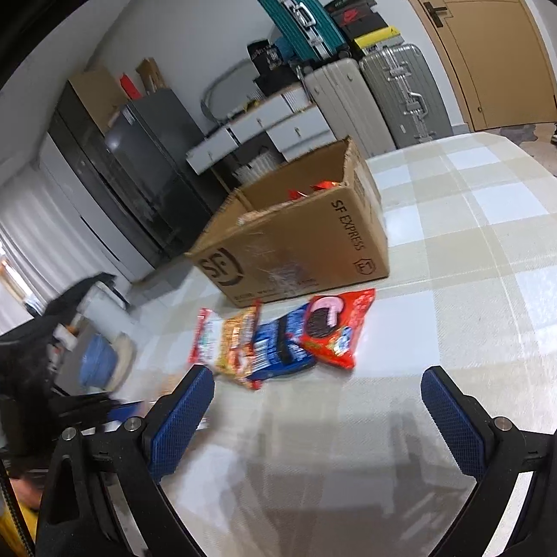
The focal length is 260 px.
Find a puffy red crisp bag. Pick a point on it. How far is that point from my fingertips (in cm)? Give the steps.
Where the fingertips would meet: at (319, 368), depth ~ 12.9 cm
Puffy red crisp bag: at (335, 320), depth ~ 22.4 cm
Ahead = object depth - fingertip depth = 22.4 - 12.9 = 9.5 cm
Right of the fingertips ~ 1.4 cm
Down from the fingertips ~ -1.6 cm
Distance = sqrt(ahead**2 + right**2 + down**2) = sqrt(9.5**2 + 1.4**2 + (-1.6)**2) = 9.7 cm
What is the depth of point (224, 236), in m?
0.26
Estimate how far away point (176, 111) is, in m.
1.58
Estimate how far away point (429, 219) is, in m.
0.30
